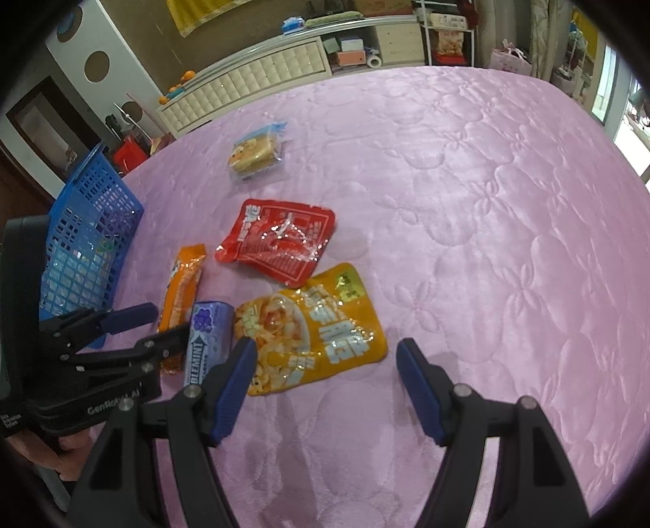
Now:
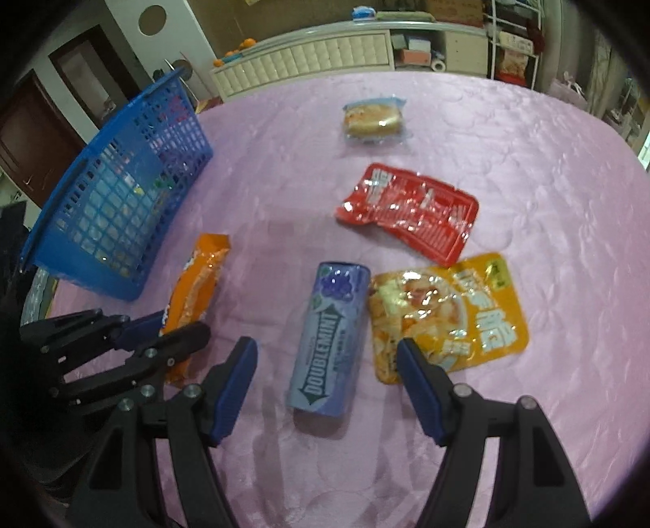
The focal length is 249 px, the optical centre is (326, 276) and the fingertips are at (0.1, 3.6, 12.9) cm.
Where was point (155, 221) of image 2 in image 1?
[105, 281]
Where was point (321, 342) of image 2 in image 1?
[194, 365]
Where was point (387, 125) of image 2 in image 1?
[261, 157]
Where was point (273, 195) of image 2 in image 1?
[179, 243]
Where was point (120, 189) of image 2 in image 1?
[71, 263]
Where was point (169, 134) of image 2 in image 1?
[105, 200]
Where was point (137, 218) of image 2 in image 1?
[88, 282]
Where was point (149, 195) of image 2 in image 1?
[94, 262]
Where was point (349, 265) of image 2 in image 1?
[211, 303]
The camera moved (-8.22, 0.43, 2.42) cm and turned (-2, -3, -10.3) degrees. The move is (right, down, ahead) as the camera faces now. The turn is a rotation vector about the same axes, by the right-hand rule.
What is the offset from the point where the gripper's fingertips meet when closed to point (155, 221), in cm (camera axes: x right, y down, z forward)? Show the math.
In image 1: (105, 281)
Lens distortion: too large to triangulate
Depth by eye ≈ 19.3 cm
Right of the camera ≈ -16.4 cm
Down from the camera ≈ -5.3 cm
From the fingertips = (right, down, depth) − fingertips = (-16.4, -5.3, 19.3) − (0.1, 3.6, 12.9) = (-16.5, -8.9, 6.4) cm
Would the fingertips close on that exact spot? no
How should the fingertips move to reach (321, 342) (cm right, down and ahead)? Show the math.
In image 1: (194, 365)
Lens distortion: too large to triangulate
Depth by eye ≈ 11.8 cm
Right of the camera = (x − centre x) × depth ÷ focal length = (321 − 326) × 11.8 ÷ 249 = -0.2 cm
Down from the camera = (y − centre y) × depth ÷ focal length = (342 − 276) × 11.8 ÷ 249 = 3.1 cm
From the fingertips = (right, down, depth) − fingertips = (-0.2, 3.1, 11.8) − (0.1, 3.6, 12.9) = (-0.3, -0.5, -1.1) cm
Would the fingertips close on that exact spot? yes
